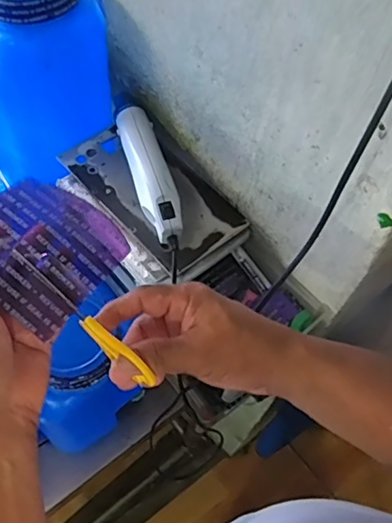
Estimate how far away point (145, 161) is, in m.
0.623
